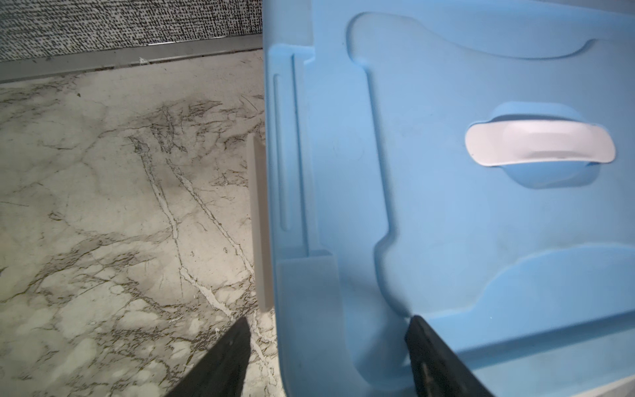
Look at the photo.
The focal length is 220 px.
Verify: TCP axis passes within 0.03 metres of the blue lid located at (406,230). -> No
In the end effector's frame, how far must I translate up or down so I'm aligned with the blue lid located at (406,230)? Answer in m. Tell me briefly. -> Go 0.029 metres up.
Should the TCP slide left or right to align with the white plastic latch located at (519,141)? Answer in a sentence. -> Relative to my fingers, the white plastic latch located at (519,141) is on my right.
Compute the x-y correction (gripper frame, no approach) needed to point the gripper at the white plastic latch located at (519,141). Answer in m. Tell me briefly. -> You'd move 0.117 metres right and 0.059 metres up.
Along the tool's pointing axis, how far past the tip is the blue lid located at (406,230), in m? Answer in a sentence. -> Ignoring sideways offset, the blue lid located at (406,230) is ahead of the fingertips along the approach axis by 0.028 metres.
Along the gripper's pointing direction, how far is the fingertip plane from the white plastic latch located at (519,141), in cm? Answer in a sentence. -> To be level with the white plastic latch located at (519,141), the gripper must still advance 7.2 centimetres.
